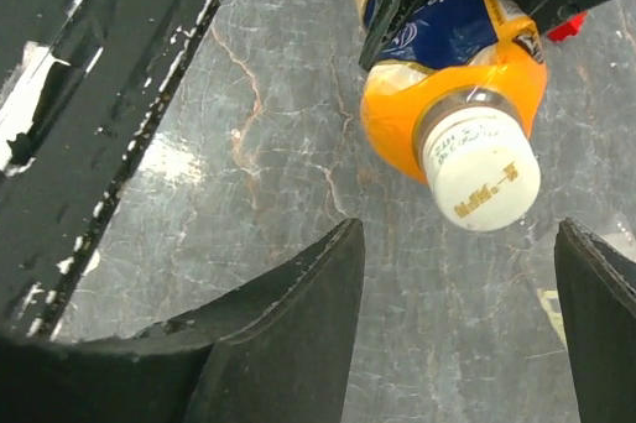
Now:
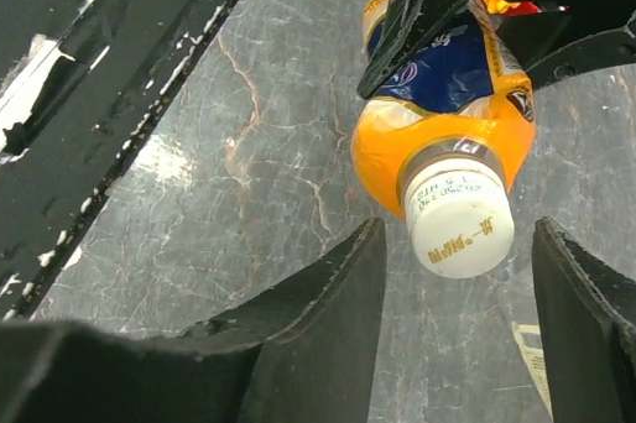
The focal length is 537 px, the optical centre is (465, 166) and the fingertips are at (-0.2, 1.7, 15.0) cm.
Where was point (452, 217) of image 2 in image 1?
[474, 166]
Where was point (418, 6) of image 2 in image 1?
out of view
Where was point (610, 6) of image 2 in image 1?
out of view
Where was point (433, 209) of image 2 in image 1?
[453, 161]
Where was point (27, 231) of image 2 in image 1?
[44, 240]
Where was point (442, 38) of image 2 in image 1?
out of view
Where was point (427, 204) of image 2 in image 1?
[446, 157]
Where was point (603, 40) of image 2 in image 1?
out of view
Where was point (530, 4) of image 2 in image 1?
out of view
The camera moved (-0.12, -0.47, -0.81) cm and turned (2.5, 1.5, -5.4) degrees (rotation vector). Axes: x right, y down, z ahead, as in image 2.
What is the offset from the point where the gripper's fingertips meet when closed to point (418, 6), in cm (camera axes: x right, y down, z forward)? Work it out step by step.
Match in image 1: out of view, so can't triangulate
Depth ~ 20.7 cm
Right of the camera = (x - centre x) * depth / focal length = (418 - 465) * 20.7 / 537 = -1.8 cm
Down from the camera = (y - centre y) * depth / focal length = (6 - 166) * 20.7 / 537 = -6.2 cm
From the fingertips = (right, down, depth) - fingertips = (-1.8, -6.2, 20.7) - (-0.2, 1.7, 15.0) = (-1.6, -7.9, 5.7) cm
Is that point where the fingertips would close? no
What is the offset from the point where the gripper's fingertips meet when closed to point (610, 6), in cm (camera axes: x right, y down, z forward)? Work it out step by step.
Match in image 1: out of view, so can't triangulate
Depth ~ 19.0 cm
Right of the camera = (x - centre x) * depth / focal length = (610 - 465) * 19.0 / 537 = 5.1 cm
Down from the camera = (y - centre y) * depth / focal length = (6 - 166) * 19.0 / 537 = -5.7 cm
From the fingertips = (right, down, depth) - fingertips = (5.1, -5.7, 19.0) - (-0.2, 1.7, 15.0) = (5.3, -7.4, 4.0) cm
Is that point where the fingertips would close? no
